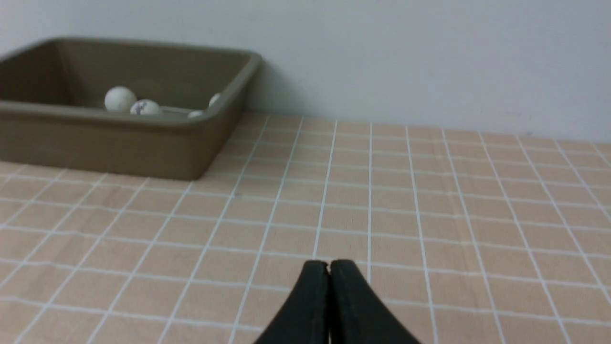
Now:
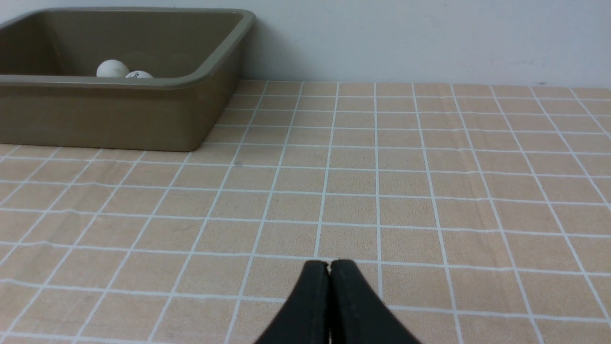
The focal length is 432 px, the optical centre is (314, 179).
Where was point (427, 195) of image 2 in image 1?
[416, 235]
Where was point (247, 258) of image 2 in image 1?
[243, 288]
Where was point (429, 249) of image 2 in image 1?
[416, 288]
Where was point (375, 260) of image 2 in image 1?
hidden
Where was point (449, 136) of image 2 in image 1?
[439, 179]
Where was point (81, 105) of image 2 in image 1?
[93, 131]
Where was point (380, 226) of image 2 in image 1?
[370, 263]
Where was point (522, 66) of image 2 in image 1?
[509, 116]
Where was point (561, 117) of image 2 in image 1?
[544, 167]
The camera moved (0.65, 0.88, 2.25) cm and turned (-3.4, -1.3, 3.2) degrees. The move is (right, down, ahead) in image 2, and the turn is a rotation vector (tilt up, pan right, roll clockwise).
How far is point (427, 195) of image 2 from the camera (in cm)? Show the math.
Match in image 1: (416, 235)
Lens distortion: small
With the camera's turn undone = (416, 235) rotated by (3.4, 1.3, -3.2) degrees = (428, 203)
Parallax in y = 203 - 195 = 8 px, too small to triangulate
Depth by eye ≈ 37.8 cm
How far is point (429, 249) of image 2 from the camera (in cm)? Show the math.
Match in image 1: (416, 288)
Lens distortion: small
With the camera's turn undone = (416, 288) rotated by (3.4, 1.3, -3.2) degrees = (430, 256)
Parallax in y = 256 - 249 = 7 px, too small to triangulate
Depth by eye ≈ 32.5 cm
